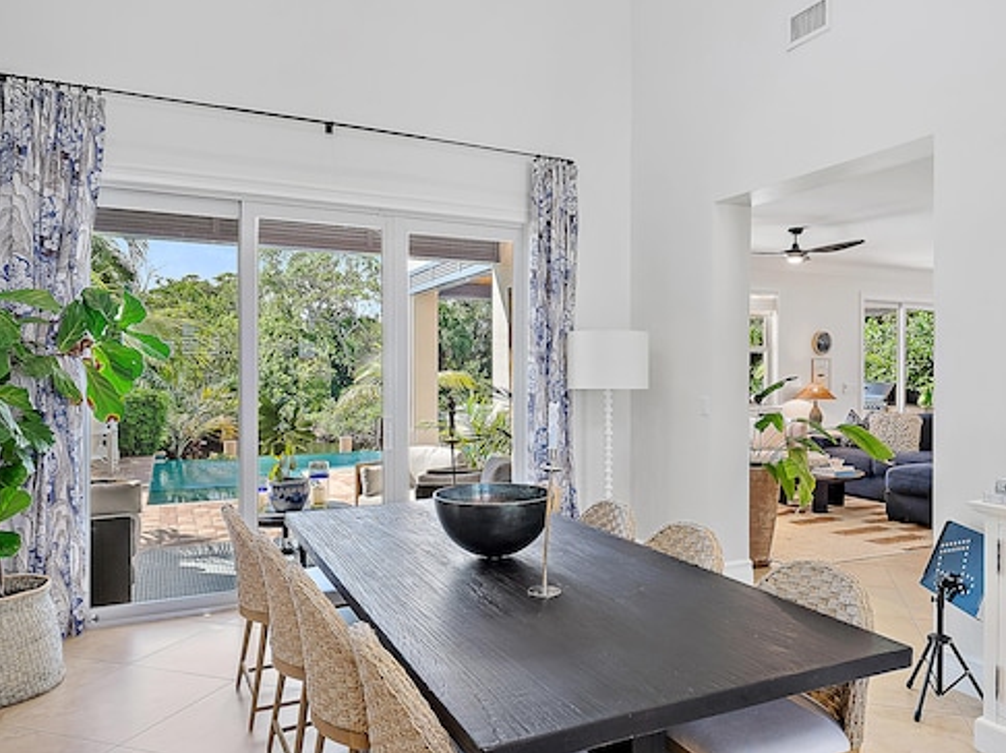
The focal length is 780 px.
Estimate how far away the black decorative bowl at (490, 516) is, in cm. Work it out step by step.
Endpoints: (435, 510), (546, 510)
Real size: about 34.4 cm
Size in pixels = 546 - 435 = 111 px
Depth = focal length * real size / size in pixels = 780 * 34.4 / 111 = 241.7 cm
